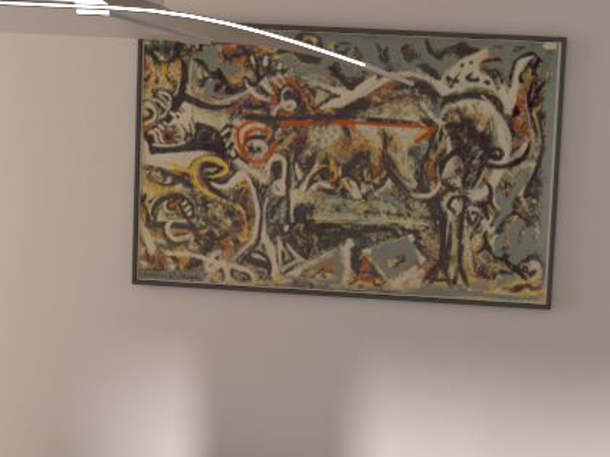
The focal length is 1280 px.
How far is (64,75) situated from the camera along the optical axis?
3.99 metres

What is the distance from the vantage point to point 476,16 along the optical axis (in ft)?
12.2

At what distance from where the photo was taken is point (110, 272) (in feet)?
13.1

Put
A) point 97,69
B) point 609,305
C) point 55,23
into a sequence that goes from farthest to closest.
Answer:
1. point 97,69
2. point 609,305
3. point 55,23

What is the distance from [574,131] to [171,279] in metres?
1.30

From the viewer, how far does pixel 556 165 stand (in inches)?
145

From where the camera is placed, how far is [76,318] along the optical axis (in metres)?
4.04

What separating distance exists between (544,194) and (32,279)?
1598mm

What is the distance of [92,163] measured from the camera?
3.99m

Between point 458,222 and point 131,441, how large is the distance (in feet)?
4.03

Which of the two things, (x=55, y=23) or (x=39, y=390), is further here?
(x=39, y=390)

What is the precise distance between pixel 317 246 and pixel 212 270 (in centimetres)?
33

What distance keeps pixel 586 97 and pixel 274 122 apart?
0.93 m

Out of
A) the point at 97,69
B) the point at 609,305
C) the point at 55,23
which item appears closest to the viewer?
the point at 55,23

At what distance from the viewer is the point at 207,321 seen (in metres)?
3.96

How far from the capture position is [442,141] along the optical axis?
148 inches

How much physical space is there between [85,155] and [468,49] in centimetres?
121

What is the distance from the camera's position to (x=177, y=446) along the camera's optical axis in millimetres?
4003

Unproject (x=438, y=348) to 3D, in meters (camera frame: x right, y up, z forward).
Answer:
(0.40, -0.36, 3.82)

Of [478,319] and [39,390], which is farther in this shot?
[39,390]

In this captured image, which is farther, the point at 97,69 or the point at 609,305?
the point at 97,69

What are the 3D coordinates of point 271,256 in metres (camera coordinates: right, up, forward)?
(-0.10, -0.09, 3.89)

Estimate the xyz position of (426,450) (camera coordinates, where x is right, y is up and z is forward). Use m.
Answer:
(0.37, -0.68, 3.85)
